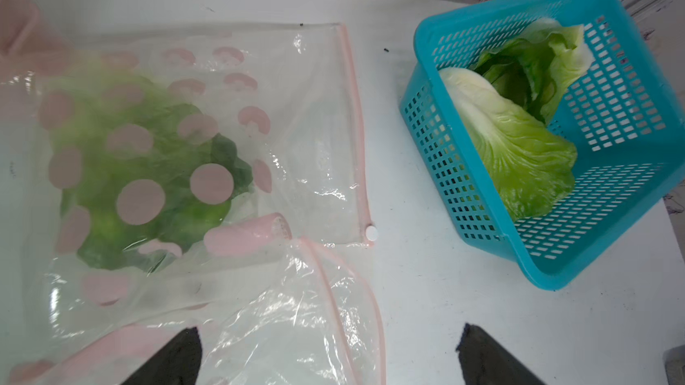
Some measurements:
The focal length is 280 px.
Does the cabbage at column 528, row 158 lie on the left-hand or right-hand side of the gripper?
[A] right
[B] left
[A] right
